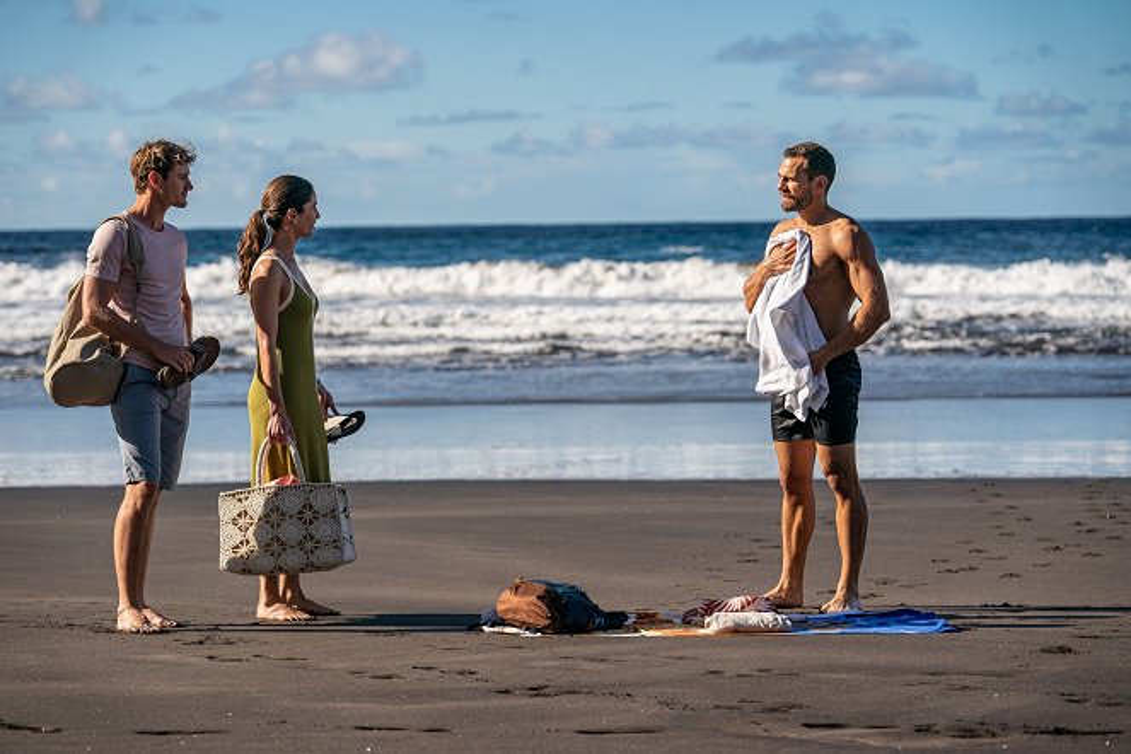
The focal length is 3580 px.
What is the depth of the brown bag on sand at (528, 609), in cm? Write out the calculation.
Opposite edges: (494, 606), (559, 606)
Physical size ~ 23.0 cm
Size in pixels = 559 - 494 = 65 px
Depth = focal length * physical size / size in pixels = 3580 * 23.0 / 65 = 1266.8 cm
